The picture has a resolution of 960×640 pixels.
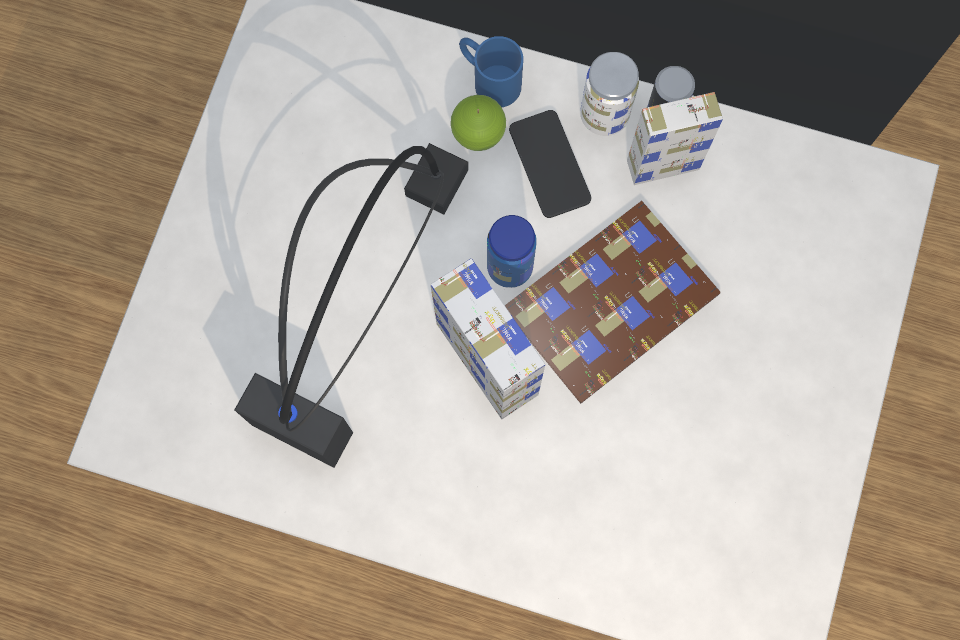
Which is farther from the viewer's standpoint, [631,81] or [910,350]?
[910,350]

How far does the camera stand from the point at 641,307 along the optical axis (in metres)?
1.73

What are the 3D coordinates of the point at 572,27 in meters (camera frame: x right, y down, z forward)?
(0.170, -0.537, 2.313)

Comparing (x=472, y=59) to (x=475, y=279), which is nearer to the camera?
(x=475, y=279)

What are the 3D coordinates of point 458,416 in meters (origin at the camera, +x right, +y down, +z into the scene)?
(-0.029, 0.131, 1.707)

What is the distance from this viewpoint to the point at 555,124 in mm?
1798

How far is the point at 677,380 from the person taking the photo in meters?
1.72

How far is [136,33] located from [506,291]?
123.1 centimetres

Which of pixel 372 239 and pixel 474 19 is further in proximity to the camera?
pixel 474 19

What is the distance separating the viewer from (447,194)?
1743 mm

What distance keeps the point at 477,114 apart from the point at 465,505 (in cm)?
53.3

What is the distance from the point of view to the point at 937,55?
202.8cm

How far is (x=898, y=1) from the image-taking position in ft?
6.29

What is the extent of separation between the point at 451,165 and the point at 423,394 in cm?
32.1

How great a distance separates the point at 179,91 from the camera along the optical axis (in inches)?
99.98

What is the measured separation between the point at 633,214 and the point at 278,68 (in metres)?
0.56

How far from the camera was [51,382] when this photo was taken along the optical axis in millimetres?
2399

